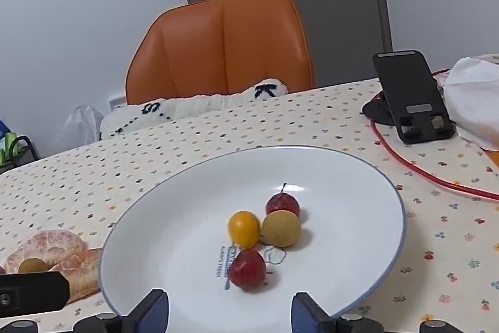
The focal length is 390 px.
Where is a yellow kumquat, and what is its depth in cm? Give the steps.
Position in the image: (244, 228)
Endpoints: (228, 230), (260, 230)
Apparent size = 260 - 228 = 32 px
Actual size ≈ 2.3 cm
Distance = focal length · actual size / apparent size = 390 · 2.3 / 32 = 28.0 cm
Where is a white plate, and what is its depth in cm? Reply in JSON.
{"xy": [352, 195], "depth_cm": 27.3}
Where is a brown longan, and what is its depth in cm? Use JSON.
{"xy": [281, 228], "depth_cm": 26.2}
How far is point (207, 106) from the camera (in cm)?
80.0
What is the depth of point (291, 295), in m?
0.234
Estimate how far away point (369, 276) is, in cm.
19.6
